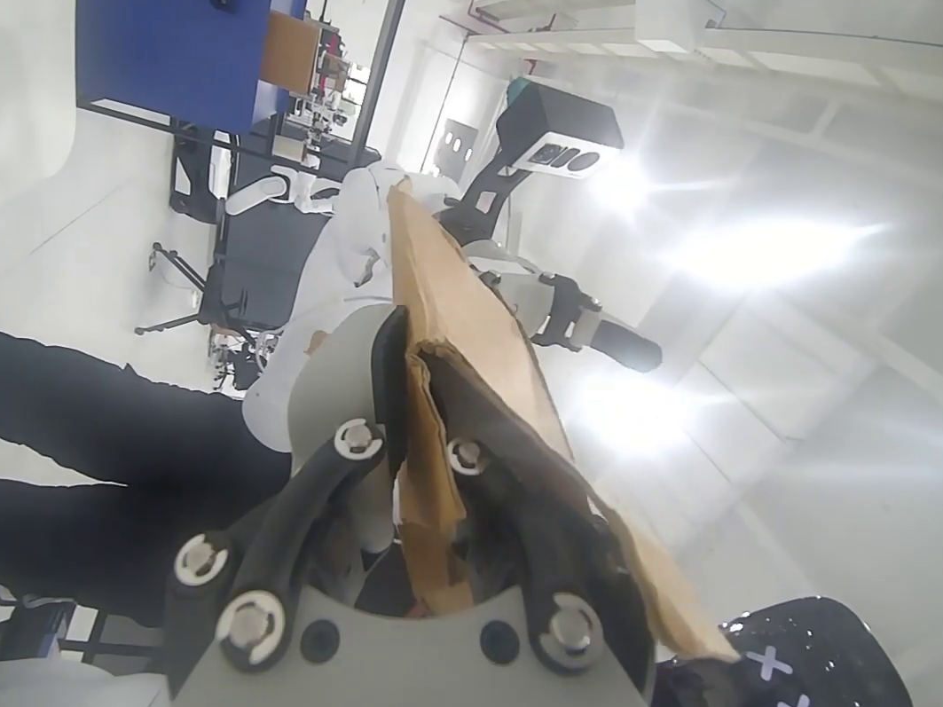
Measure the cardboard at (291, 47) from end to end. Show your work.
Actual span ~ 8.5 cm
Endpoints: (284, 88), (296, 19)
Span in pixels = sqrt((296 - 284)**2 + (88 - 19)**2) = 70 px
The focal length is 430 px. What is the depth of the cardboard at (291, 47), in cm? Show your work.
Distance = focal length * actual span / span in pixels = 430 * 8.5 / 70 = 52.2 cm
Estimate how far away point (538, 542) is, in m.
0.07
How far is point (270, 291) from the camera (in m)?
4.39
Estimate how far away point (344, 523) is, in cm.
8.4
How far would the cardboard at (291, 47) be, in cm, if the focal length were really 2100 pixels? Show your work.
Distance = focal length * actual span / span in pixels = 2100 * 8.5 / 70 = 255.0 cm
